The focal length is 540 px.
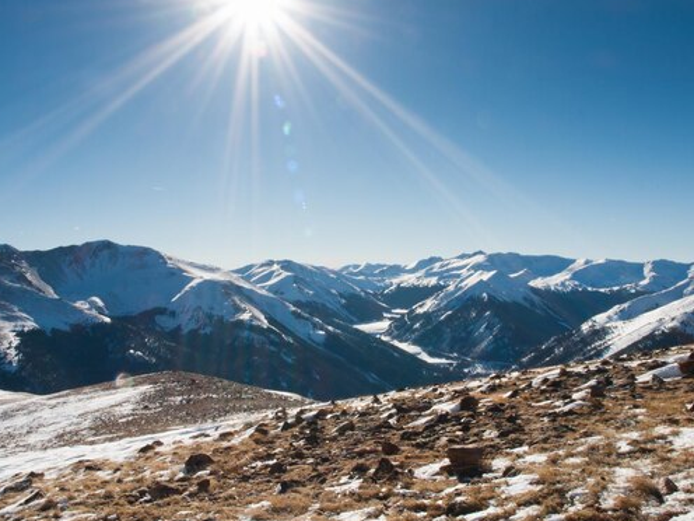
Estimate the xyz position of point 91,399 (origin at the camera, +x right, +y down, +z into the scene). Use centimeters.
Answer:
(-2702, 1477, 5578)

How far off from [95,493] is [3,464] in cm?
1742

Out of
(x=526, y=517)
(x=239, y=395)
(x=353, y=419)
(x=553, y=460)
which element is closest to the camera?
(x=526, y=517)

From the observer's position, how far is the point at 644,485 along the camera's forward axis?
10.9 metres

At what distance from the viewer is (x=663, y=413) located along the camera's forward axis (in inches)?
639

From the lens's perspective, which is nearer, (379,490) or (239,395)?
(379,490)

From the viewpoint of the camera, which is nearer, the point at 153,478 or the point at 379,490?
the point at 379,490

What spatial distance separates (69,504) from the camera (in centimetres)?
1705

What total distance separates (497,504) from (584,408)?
831 centimetres

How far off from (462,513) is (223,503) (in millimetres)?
7112

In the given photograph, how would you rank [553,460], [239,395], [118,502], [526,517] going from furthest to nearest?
[239,395] → [118,502] → [553,460] → [526,517]

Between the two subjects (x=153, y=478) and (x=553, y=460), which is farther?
(x=153, y=478)

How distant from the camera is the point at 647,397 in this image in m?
18.9

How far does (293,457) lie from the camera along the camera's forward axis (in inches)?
763

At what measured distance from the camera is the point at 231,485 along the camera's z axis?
56.0 ft

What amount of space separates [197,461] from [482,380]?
18586mm

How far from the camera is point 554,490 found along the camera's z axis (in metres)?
11.6

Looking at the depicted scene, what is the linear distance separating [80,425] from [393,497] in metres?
39.8

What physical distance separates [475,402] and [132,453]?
57.9ft

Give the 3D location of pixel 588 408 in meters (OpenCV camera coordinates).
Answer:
(8.09, 4.98, 18.39)

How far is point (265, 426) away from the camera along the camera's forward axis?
2693cm

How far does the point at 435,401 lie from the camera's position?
25.6 m

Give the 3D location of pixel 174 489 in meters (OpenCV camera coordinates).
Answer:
(-5.53, 7.32, 16.90)
